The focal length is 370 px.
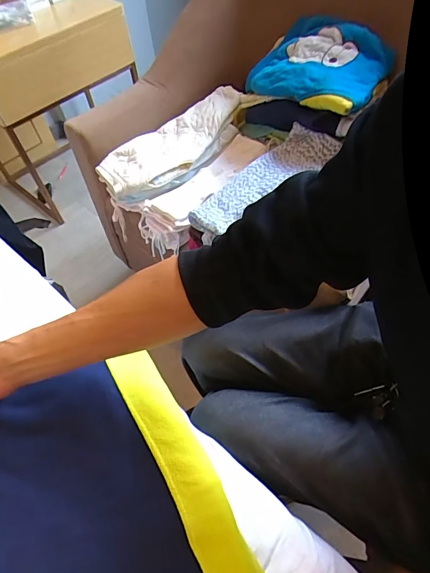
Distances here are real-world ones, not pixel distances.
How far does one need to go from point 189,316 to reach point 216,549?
24.1cm

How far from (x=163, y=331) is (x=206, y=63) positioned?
0.93 m

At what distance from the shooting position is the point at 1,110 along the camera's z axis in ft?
3.73

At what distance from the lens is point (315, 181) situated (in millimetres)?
328

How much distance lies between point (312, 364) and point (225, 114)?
2.382 feet

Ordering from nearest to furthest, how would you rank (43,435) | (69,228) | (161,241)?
(43,435) < (161,241) < (69,228)

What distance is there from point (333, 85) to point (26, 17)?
102.2cm

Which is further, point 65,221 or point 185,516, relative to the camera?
point 65,221

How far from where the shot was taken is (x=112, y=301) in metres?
0.42

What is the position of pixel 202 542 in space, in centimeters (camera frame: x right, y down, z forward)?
(-1.3, 26.5, 38.6)

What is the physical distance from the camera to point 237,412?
1.720ft

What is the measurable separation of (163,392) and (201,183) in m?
0.58

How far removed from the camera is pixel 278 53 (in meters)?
0.93

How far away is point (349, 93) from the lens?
794mm

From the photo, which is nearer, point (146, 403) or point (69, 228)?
point (146, 403)

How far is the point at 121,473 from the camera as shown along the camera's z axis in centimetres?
43.3

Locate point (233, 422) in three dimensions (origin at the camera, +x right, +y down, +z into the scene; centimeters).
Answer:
(2.5, 18.9, 51.7)

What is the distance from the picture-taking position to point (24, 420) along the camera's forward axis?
461 millimetres

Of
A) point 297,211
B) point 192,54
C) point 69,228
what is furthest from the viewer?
point 69,228

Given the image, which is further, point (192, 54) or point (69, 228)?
point (69, 228)

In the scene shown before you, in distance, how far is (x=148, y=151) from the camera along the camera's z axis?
911 mm

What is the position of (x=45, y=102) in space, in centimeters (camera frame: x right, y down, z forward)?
(-55.1, -60.0, 121.2)

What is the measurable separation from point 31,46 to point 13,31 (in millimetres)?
86
